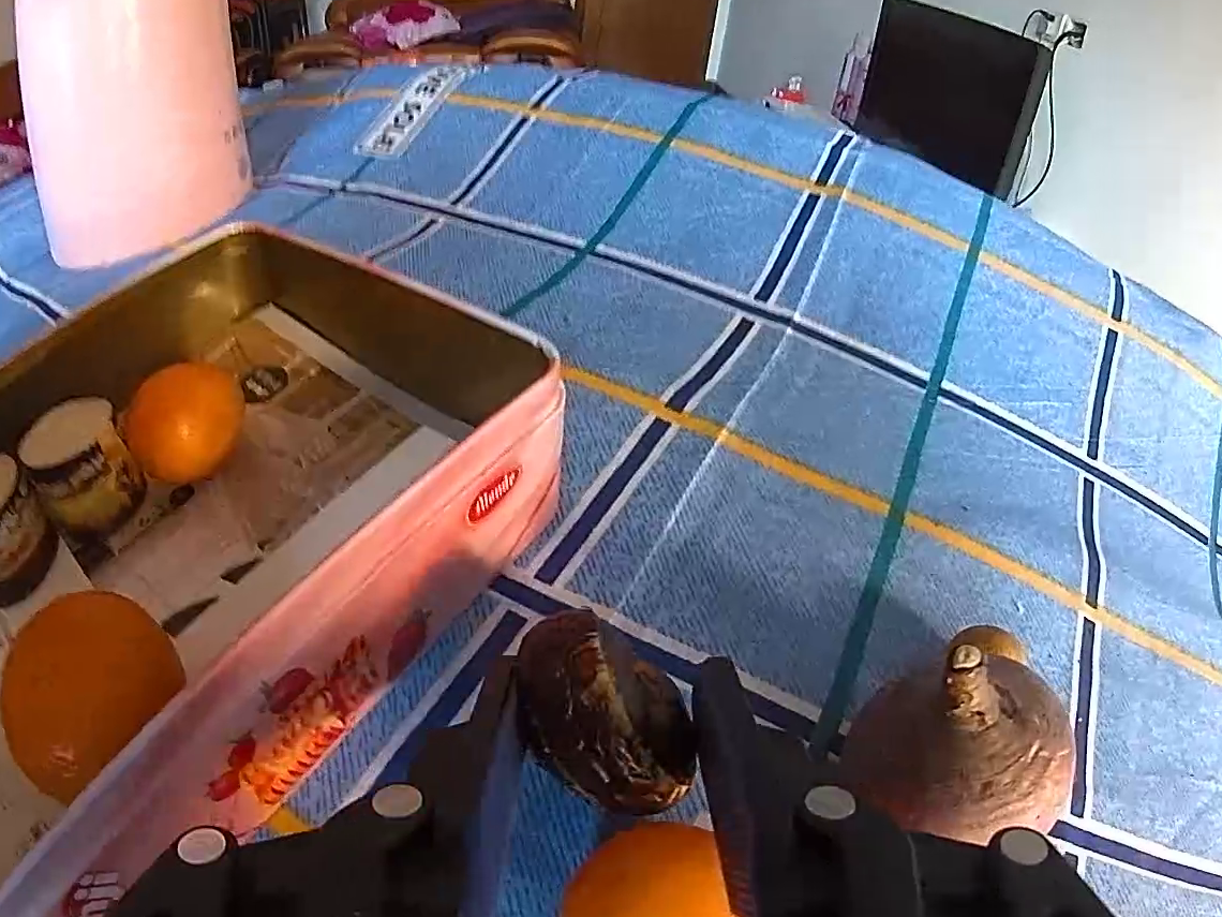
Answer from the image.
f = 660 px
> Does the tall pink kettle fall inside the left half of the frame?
yes
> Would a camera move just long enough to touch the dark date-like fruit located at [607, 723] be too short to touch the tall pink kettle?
yes
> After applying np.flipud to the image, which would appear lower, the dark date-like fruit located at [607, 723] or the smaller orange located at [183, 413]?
the smaller orange
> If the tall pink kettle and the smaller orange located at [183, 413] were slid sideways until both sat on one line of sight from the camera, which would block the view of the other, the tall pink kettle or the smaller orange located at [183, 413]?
the smaller orange
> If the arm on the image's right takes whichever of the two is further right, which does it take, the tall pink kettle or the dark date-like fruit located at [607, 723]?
the dark date-like fruit
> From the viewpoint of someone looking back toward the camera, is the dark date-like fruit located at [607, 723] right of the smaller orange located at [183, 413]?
no
